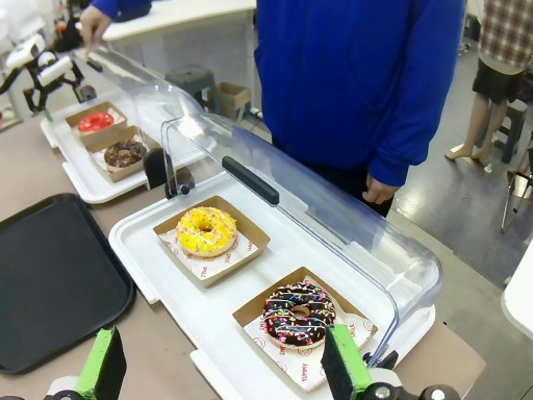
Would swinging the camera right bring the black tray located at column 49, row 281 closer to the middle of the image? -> no
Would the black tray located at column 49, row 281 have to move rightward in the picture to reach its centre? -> yes
